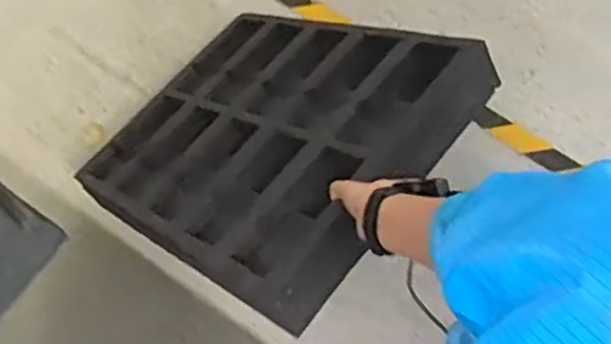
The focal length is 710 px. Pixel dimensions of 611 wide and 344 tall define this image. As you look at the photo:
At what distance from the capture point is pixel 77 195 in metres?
1.293

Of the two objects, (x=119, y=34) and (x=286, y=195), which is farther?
(x=119, y=34)

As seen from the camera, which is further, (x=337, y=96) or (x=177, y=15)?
(x=177, y=15)

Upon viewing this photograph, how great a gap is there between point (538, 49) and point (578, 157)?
8.63 inches

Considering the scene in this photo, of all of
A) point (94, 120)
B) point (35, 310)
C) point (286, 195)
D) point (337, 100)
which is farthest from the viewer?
point (94, 120)

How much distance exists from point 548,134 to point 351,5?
17.76 inches

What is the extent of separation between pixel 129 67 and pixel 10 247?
3.050 ft

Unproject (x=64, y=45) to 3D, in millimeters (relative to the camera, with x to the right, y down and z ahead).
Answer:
(-465, -245, 1409)

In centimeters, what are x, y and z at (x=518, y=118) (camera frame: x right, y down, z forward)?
(39.3, -9.9, 128.1)

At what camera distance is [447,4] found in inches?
53.40

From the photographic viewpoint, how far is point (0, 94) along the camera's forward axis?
4.550ft

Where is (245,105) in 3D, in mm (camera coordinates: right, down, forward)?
(-90, -102, 1086)

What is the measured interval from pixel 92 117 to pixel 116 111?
0.043 metres

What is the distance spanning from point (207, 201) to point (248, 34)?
0.381 meters

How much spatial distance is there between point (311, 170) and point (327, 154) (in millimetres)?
29

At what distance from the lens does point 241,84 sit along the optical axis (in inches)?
45.99

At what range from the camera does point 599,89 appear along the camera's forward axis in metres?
1.279

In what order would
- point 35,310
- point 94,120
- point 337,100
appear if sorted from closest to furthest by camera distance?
point 337,100 → point 35,310 → point 94,120

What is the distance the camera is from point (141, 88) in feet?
4.428

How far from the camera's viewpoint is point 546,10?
1309 mm

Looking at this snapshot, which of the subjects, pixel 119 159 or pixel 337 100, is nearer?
pixel 337 100

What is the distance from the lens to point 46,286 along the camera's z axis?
1226 mm

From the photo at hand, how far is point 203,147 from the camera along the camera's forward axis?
1084 mm
